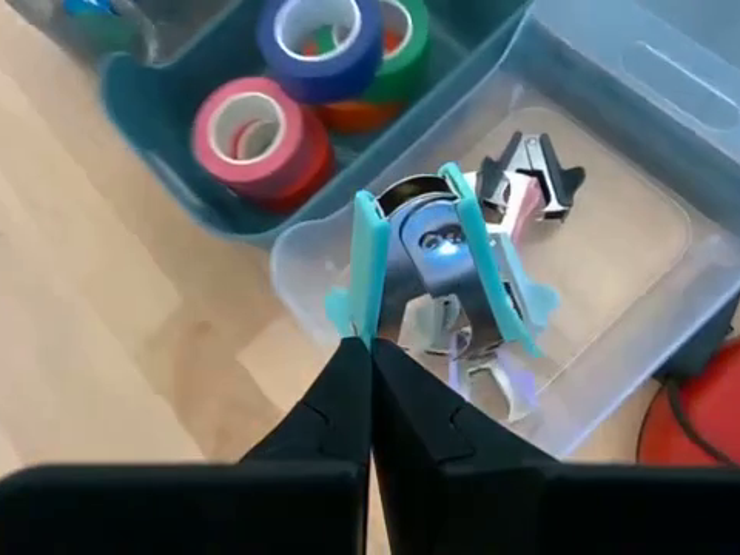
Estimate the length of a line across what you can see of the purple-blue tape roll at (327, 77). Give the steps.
Real span ≈ 5.9 cm
Edge pixels: (262, 51), (381, 51)
Span in the image = 381 − 262 = 119 px
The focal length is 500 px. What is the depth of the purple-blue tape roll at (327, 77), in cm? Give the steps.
Distance from the camera = focal length × real span ÷ span in the image = 500 × 5.9 ÷ 119 = 24.8 cm
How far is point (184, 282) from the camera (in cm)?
30.9
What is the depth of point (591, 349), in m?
0.256
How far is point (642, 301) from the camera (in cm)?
25.6
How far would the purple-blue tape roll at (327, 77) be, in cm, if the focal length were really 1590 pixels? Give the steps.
Distance from the camera = focal length × real span ÷ span in the image = 1590 × 5.9 ÷ 119 = 78.8 cm
